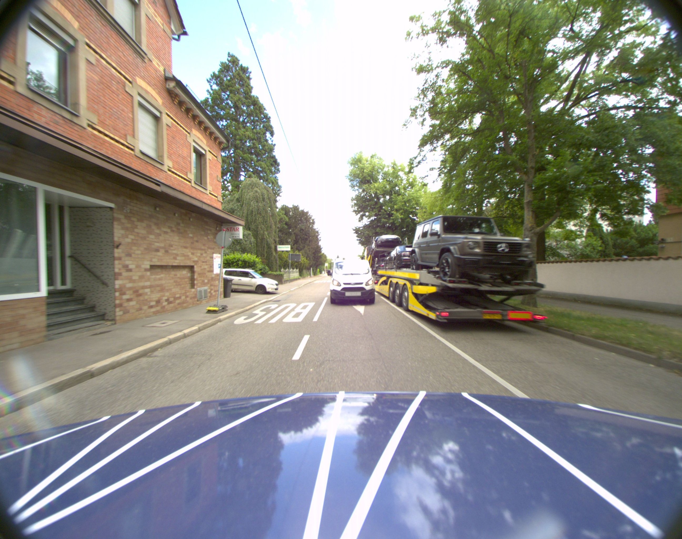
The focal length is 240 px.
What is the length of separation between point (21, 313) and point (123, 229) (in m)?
2.77

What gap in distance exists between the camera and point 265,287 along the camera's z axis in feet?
47.9

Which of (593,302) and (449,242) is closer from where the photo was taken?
(449,242)

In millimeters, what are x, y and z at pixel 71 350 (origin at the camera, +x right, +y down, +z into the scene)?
(-5352, 1544, 4729)

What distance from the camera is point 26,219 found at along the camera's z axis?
14.6ft

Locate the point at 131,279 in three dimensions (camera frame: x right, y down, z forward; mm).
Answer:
(-5837, 215, 6636)

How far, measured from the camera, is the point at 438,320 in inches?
240

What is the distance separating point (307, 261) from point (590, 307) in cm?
3005

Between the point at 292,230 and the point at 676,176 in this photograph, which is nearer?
the point at 676,176

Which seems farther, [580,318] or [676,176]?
[676,176]

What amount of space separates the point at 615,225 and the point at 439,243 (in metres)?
14.8

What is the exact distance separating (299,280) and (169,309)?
912 inches

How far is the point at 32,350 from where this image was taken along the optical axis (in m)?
4.52

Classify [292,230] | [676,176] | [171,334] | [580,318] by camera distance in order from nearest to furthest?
1. [171,334]
2. [580,318]
3. [676,176]
4. [292,230]

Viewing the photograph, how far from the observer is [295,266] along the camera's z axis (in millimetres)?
33086

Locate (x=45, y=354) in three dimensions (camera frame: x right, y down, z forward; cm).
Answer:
(-557, 155, 450)

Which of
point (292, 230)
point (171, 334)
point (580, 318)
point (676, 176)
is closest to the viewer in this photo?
point (171, 334)

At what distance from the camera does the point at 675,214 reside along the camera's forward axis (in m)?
13.8

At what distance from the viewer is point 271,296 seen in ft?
48.1

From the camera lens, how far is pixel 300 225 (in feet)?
143

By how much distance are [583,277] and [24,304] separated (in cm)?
1692

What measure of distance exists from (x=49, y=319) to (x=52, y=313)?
436mm

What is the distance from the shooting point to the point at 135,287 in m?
6.74
